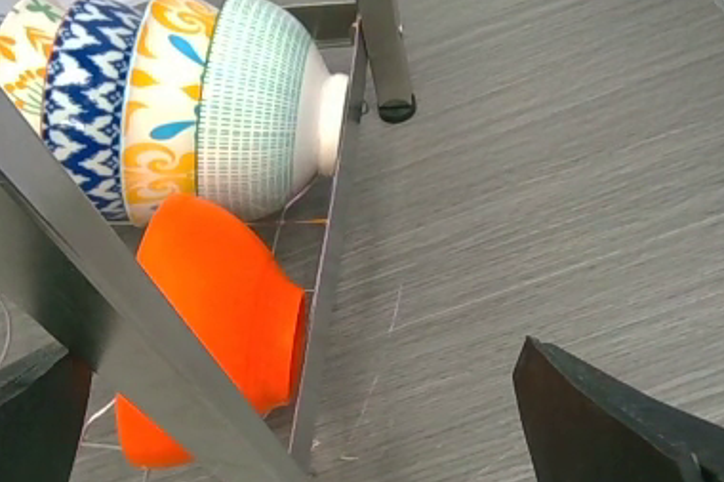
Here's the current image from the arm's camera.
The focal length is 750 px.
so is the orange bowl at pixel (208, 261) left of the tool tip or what yes
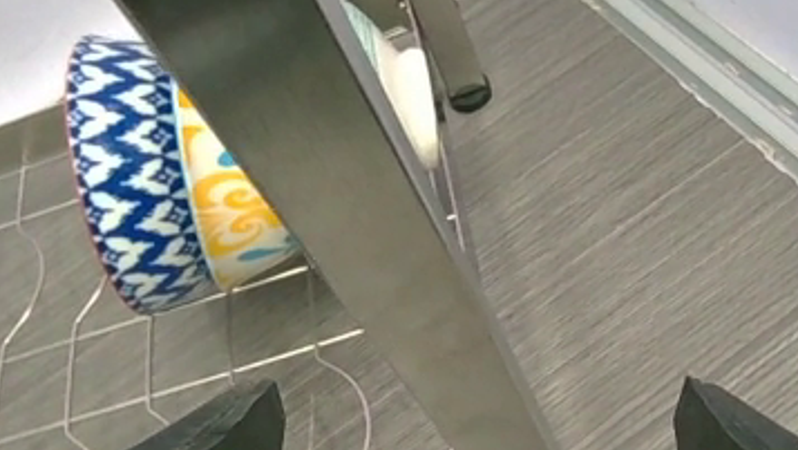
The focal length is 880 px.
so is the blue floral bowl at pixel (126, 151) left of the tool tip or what yes
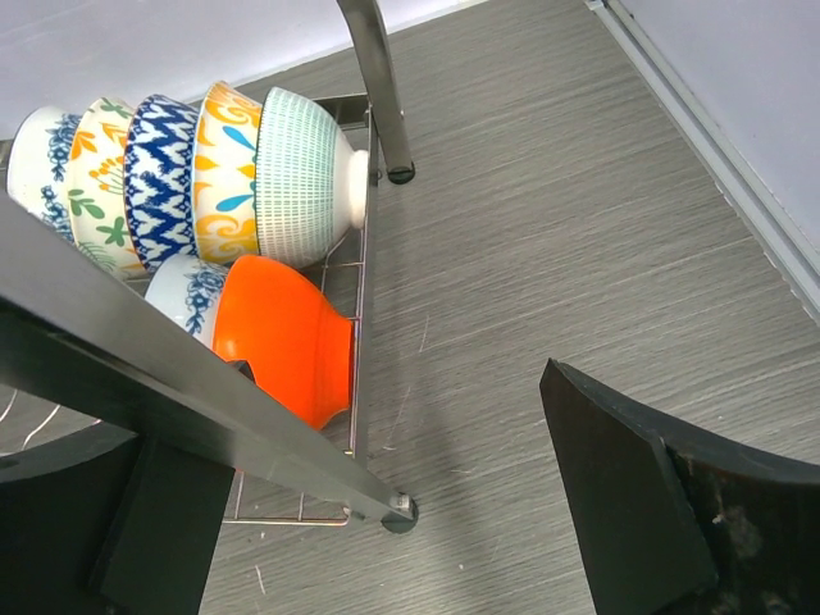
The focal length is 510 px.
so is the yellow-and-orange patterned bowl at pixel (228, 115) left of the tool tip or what yes
